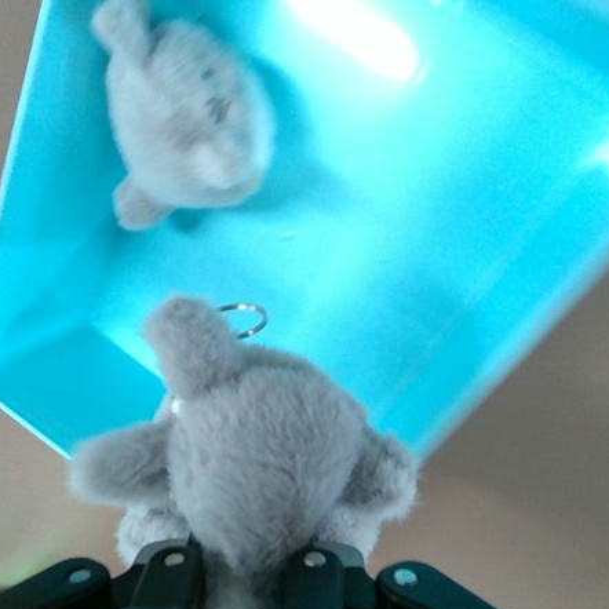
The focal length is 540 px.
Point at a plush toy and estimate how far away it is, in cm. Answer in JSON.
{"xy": [190, 110], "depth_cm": 23.9}
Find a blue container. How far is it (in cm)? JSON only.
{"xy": [477, 150], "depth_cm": 27.8}
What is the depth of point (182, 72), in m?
0.235
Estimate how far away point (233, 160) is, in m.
0.247
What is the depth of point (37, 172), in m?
0.277
